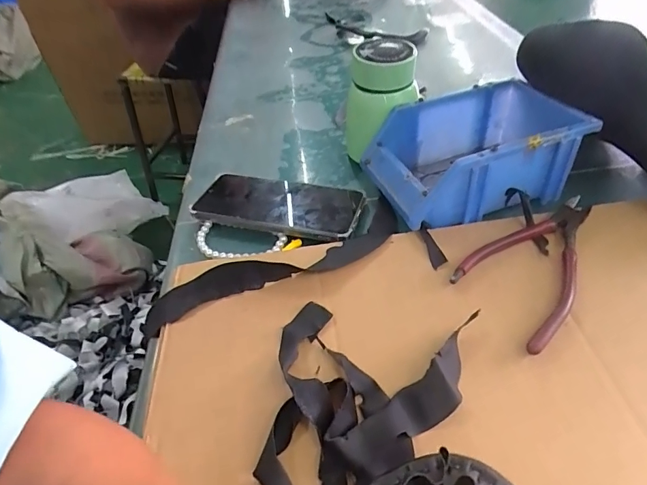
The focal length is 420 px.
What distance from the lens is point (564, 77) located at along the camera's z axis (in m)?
0.404

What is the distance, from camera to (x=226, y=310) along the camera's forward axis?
1.079 feet

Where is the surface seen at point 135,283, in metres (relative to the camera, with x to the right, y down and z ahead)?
(-0.562, 0.123, 1.249)

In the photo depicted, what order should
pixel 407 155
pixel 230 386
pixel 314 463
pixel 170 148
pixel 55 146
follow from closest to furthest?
pixel 314 463 → pixel 230 386 → pixel 407 155 → pixel 170 148 → pixel 55 146

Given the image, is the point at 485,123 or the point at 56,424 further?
the point at 485,123

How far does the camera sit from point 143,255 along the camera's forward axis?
50.72 inches

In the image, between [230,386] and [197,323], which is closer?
[230,386]

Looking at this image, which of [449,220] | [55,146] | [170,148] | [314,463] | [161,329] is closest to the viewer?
[314,463]

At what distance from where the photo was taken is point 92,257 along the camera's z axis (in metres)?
1.221

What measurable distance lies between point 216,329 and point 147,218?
4.591 ft

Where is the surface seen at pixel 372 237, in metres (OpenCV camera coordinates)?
(0.045, -0.005, 0.381)

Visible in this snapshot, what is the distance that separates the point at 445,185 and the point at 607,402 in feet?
0.609

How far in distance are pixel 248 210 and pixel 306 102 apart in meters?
0.301

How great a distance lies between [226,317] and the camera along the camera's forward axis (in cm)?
32.5

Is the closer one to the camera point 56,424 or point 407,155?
point 56,424

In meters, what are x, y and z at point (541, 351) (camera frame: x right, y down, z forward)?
(0.144, 0.072, 0.276)

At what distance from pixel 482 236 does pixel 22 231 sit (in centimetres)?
124.6

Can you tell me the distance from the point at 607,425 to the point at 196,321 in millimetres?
281

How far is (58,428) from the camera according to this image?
0.209 metres

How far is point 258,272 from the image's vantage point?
0.336m

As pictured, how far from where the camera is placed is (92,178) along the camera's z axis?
5.938 feet

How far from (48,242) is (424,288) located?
46.17 inches

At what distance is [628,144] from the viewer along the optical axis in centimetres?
38.9
